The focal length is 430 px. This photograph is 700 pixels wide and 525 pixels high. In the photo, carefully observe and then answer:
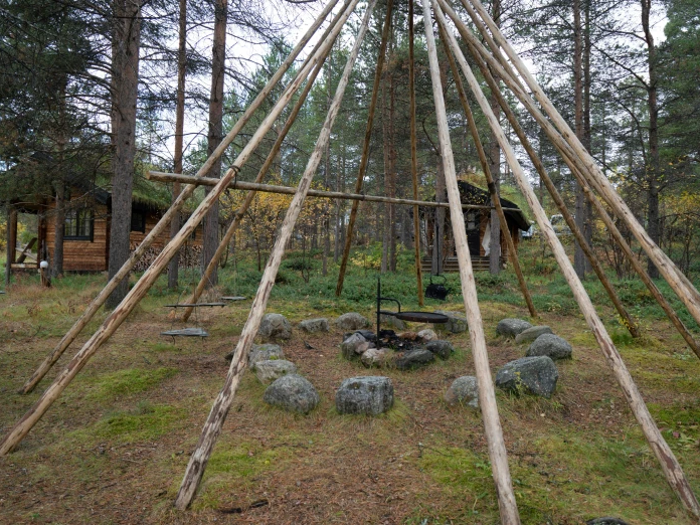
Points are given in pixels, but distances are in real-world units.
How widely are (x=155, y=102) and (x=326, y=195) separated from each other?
7.01m

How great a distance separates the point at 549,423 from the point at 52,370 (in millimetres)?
5941

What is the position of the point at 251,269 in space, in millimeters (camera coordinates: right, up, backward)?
(-4296, -284, -19108)

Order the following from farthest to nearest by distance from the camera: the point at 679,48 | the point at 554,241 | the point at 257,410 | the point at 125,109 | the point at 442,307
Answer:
the point at 679,48
the point at 442,307
the point at 125,109
the point at 257,410
the point at 554,241

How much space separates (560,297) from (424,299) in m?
3.60

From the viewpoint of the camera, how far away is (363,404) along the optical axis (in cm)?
406

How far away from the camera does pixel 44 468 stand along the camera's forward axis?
10.5 feet

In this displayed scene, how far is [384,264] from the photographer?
55.3ft

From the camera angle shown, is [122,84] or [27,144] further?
[27,144]

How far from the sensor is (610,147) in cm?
2372

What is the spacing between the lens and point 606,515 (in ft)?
8.41

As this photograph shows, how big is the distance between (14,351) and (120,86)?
533 cm

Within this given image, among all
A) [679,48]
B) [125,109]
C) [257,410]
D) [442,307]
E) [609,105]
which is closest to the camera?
[257,410]

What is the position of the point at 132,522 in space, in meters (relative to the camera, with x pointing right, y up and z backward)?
(-1.27, -1.52, -2.56)

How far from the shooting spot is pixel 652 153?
13.7 m

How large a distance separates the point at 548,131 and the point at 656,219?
11.4 meters

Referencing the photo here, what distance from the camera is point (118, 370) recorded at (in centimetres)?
555

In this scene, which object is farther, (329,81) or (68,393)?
(329,81)

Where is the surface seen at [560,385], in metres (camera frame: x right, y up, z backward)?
(2.36, -1.38, -4.79)

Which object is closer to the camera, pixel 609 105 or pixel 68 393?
pixel 68 393

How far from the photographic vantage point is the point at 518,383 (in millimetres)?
4551

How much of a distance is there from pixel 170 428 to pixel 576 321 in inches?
334

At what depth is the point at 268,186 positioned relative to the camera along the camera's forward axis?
5173mm
